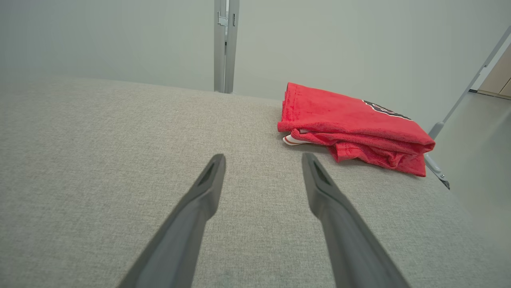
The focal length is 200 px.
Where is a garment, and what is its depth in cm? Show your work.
Location: (368, 133)
Opposite edges: (282, 113), (429, 150)
Span in pixels = √((429 − 282)² + (150 − 113)²) = 152 px
Actual span ≈ 21.5 cm
Distance = focal length × actual span ÷ span in pixels = 200 × 21.5 ÷ 152 = 28.3 cm
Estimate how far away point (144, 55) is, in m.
0.688
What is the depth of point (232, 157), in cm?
26.0
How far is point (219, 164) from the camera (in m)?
0.095
